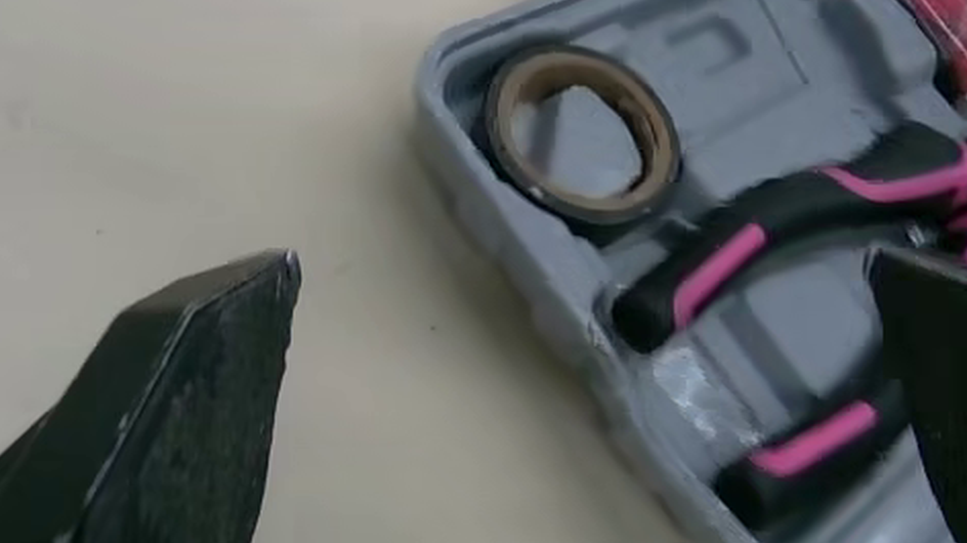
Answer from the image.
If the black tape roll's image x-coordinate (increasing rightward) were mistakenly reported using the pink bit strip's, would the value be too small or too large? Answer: Too large.
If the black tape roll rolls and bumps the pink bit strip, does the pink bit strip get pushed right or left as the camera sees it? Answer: Right.
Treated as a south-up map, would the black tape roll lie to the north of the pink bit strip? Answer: No.
